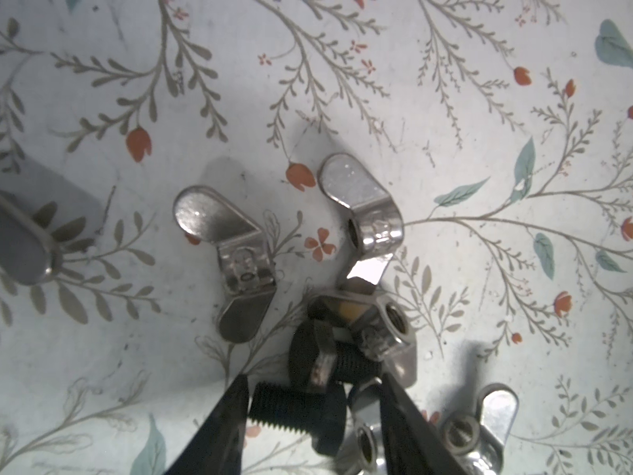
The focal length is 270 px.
which farther the floral table cover near <508, 123> or the silver hex nut near <393, 321> = the floral table cover
nearer to lens (the spot at pixel <461, 314> / the spot at pixel <84, 200>) = the spot at pixel <84, 200>
depth reading for the black screw near <291, 407> = 94 mm
the spot at pixel <580, 124> or the spot at pixel <17, 287> in front = the spot at pixel <17, 287>
